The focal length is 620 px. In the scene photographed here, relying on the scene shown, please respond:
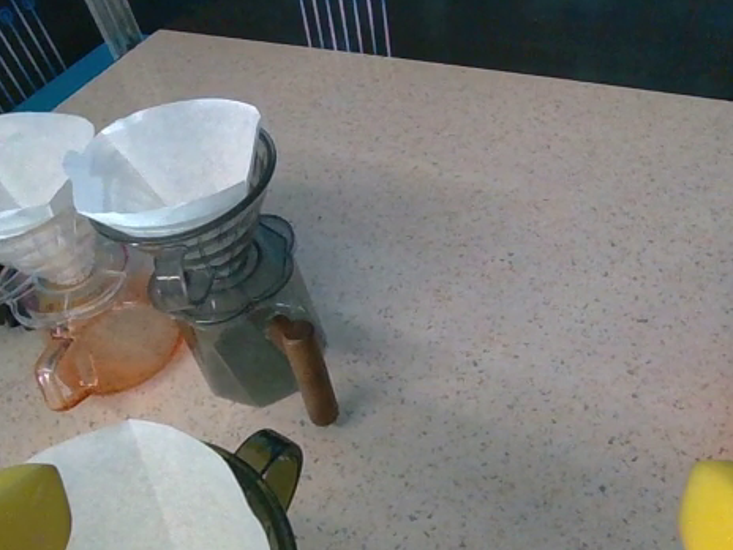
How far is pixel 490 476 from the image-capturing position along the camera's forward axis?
37.3cm

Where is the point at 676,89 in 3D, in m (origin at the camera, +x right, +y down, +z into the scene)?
(0.300, -0.179, 0.592)

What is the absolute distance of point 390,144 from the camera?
0.606 metres

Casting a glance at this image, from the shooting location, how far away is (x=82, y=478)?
19.9 centimetres

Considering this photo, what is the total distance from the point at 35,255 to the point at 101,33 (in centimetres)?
65.3

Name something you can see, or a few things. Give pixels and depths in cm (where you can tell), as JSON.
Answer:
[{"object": "grey dripper", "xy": [226, 307], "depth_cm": 34.8}, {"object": "clear dripper", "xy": [29, 252]}]

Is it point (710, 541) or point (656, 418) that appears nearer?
point (710, 541)

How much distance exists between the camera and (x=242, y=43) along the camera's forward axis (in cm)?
80.0

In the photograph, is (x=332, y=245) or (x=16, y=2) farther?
(x=16, y=2)

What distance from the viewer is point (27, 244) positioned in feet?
1.124

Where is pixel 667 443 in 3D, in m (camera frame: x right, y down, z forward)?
(0.180, 0.101, 0.370)

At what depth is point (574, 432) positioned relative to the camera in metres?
0.384

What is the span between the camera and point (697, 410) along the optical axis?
381 millimetres

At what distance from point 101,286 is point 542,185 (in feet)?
1.186

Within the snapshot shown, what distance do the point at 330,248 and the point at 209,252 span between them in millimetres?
213

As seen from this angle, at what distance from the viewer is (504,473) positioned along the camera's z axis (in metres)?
0.373

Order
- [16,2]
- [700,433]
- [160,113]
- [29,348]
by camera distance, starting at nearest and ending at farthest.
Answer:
1. [160,113]
2. [700,433]
3. [29,348]
4. [16,2]

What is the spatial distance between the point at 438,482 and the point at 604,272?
205 millimetres
